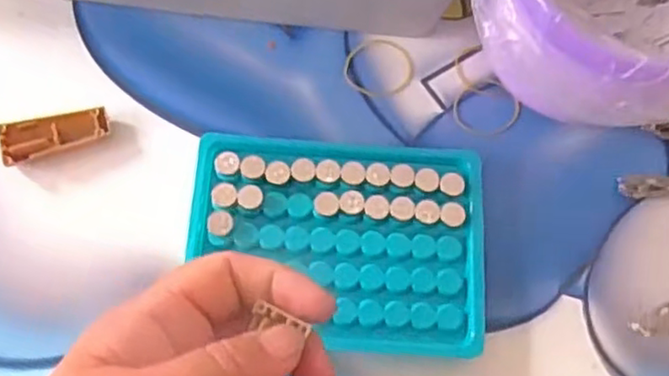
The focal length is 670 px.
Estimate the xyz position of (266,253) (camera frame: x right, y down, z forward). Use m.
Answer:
(-0.031, 0.029, 0.299)

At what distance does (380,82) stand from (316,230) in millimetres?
88

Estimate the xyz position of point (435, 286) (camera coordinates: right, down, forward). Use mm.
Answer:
(45, 44, 298)

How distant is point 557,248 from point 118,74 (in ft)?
0.757

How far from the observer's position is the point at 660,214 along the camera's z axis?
1.053 feet

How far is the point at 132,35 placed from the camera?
0.343m

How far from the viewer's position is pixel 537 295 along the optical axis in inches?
12.13

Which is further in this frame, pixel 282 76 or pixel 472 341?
pixel 282 76

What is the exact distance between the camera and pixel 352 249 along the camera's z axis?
302 millimetres

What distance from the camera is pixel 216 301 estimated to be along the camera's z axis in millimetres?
230

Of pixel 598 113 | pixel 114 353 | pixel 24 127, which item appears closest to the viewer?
pixel 114 353

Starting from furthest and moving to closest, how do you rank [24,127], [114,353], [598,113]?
[24,127] > [598,113] > [114,353]

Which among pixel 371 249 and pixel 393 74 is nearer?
pixel 371 249

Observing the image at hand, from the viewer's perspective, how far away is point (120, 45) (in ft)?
1.117

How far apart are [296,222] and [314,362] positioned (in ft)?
0.299

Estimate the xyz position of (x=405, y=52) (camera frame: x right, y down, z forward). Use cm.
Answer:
(3.7, -7.1, 34.7)

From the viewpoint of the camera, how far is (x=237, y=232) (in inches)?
11.78

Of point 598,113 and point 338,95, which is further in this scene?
point 338,95

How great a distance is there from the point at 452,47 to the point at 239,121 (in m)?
0.118

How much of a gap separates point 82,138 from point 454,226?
0.588ft

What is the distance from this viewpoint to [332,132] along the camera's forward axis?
0.330 metres

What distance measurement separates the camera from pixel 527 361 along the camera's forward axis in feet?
0.980

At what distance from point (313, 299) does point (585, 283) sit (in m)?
0.149
